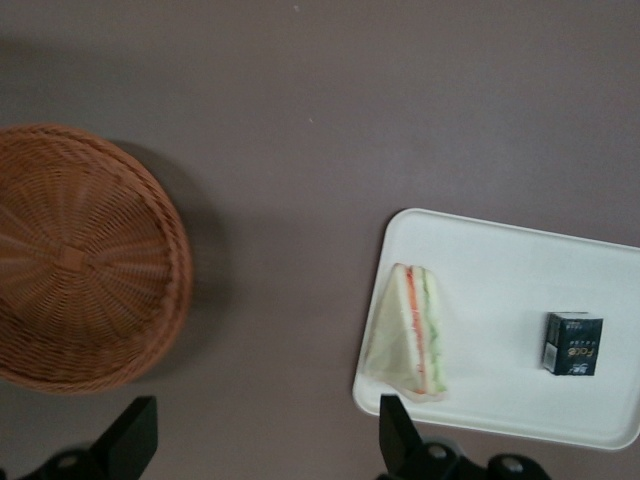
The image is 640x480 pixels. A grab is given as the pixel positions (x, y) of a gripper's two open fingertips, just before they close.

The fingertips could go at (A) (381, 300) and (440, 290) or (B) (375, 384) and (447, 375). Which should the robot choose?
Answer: B

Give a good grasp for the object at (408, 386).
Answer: [[384, 361], [445, 359]]

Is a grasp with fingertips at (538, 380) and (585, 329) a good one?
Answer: No

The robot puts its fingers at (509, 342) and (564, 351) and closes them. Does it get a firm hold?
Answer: No

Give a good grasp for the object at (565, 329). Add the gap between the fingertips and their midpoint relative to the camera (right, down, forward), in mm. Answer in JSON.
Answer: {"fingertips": [[538, 369], [572, 304]], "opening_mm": 90, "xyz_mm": [284, 113, 471]}

